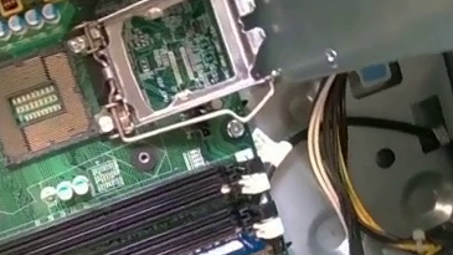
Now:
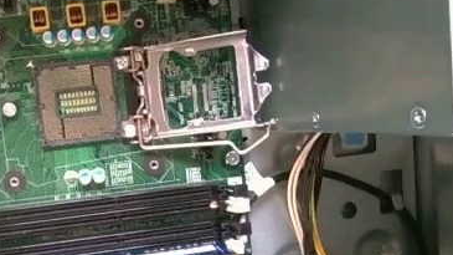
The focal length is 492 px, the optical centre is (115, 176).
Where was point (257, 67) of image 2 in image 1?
[241, 12]
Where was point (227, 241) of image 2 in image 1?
[252, 229]
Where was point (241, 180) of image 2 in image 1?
[252, 153]
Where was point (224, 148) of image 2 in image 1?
[222, 119]
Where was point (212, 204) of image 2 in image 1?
[224, 189]
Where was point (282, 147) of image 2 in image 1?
[289, 102]
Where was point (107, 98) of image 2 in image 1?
[70, 92]
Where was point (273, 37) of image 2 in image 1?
out of view
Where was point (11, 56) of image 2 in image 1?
out of view
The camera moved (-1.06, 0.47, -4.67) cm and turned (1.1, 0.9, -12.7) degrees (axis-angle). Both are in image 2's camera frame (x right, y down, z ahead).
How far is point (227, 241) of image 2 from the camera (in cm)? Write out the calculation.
Match in image 1: (252, 229)
Lens distortion: small
Without the rotation = (252, 229) rotated by (-1.1, -0.9, 12.7) degrees = (228, 266)
Parallax in y = 266 - 241 = 25 px
Pixels from centre = 266 - 176 = 90 px
Depth = (focal length · move down - pixels from centre · move ahead) / parallax = (492 · 0.47 - 90 · (-4.67)) / 25 = (231.24 - (-420.3)) / 25 = 651.54 / 25 = 26.1 cm
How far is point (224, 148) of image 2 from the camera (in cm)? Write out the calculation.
Match in image 1: (222, 119)
Lens distortion: small
Without the rotation = (222, 119) rotated by (-1.1, -0.9, 12.7) degrees = (223, 153)
Parallax in y = 153 - 148 = 5 px, too small to triangulate
Estimated depth ≈ 26.9 cm
